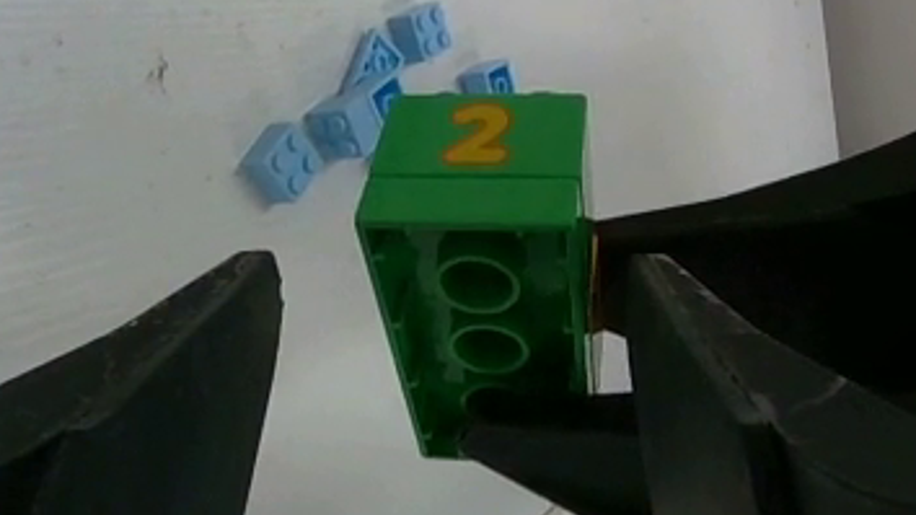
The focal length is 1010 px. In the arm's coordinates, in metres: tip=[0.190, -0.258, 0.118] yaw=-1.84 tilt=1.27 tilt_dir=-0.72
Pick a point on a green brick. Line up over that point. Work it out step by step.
Green brick: at (474, 247)
Spot straight below the gripper: (440, 275)
Gap right in the image ~ -0.001 m
Gap up in the image ~ 0.004 m
Image right, in the arm's axes = (cos(yaw), sin(yaw)) = (cos(-1.84), sin(-1.84)) = (-0.266, -0.964)
Image up, in the arm's axes = (-sin(yaw), cos(yaw)) = (0.964, -0.266)
Move = gap right * image right + gap up * image up = -0.001 * (-0.266, -0.964) + 0.004 * (0.964, -0.266) = (0.004, 0.000) m
New position = tip + move = (0.190, -0.258) + (0.004, 0.000) = (0.194, -0.258) m
Distance to move = sqrt(0.004**2 + 0.000**2) = 0.004 m
Already lined up (within 0.02 m)? 0.004 < 0.02, so yes
